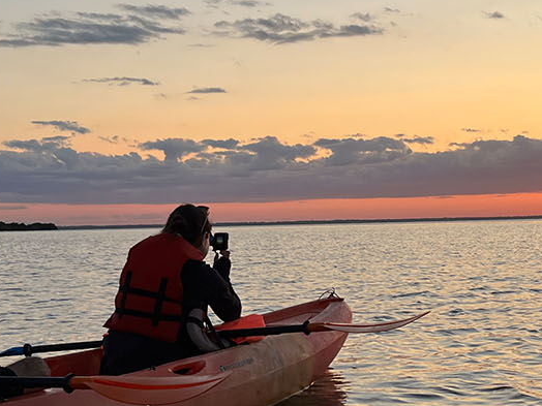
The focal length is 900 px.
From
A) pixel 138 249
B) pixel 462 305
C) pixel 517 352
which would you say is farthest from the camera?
pixel 462 305

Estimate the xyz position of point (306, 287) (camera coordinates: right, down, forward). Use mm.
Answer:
(1243, 2934, 31257)

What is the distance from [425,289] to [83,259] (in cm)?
3882

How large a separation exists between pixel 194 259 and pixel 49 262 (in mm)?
51018

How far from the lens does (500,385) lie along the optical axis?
11.7 m

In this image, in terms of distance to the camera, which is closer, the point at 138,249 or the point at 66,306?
the point at 138,249

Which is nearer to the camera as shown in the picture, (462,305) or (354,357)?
(354,357)

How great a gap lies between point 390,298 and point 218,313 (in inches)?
651

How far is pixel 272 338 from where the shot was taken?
11508 millimetres

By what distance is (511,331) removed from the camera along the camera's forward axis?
17.3 metres

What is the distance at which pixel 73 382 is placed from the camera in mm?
7813

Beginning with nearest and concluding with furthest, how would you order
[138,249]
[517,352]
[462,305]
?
[138,249], [517,352], [462,305]

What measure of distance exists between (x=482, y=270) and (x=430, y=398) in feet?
97.3

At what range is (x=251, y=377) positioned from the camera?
10.6 metres

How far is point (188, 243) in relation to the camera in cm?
921

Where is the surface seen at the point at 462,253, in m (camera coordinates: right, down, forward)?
(13.07, 3.46, 61.18)

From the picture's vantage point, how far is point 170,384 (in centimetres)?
845

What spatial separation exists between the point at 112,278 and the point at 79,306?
14.7 meters

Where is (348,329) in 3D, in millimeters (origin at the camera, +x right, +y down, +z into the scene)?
(998, 1630, 11674)

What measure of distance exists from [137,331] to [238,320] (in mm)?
1600

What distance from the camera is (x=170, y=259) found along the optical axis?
901cm

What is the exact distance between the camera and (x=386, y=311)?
2142 cm
